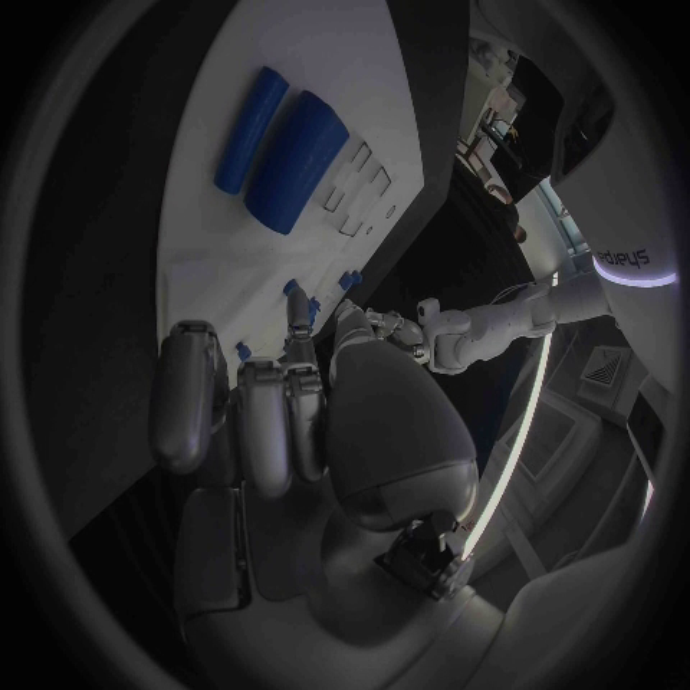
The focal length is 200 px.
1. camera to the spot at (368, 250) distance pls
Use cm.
Maybe 38.5 cm.
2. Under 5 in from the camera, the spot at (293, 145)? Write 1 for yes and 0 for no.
1
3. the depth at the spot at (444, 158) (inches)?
Looks like 11.4 in.
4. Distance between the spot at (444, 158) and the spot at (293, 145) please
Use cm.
Approximately 38.3 cm.
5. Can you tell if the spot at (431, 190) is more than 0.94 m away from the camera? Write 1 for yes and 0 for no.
0
